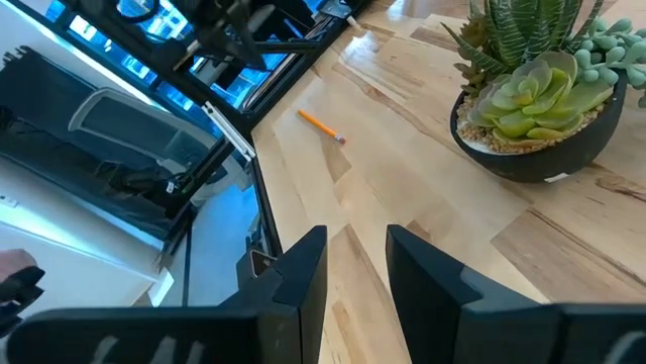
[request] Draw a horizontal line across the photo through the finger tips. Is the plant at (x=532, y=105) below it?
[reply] No.
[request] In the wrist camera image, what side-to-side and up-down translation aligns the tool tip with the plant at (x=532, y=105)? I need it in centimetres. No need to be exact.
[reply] Shift 11 centimeters to the right and 3 centimeters up.
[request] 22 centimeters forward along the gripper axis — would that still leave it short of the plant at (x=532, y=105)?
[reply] No.
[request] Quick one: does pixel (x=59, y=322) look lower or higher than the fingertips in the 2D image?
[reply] Pixel (x=59, y=322) is lower in the 2D image.
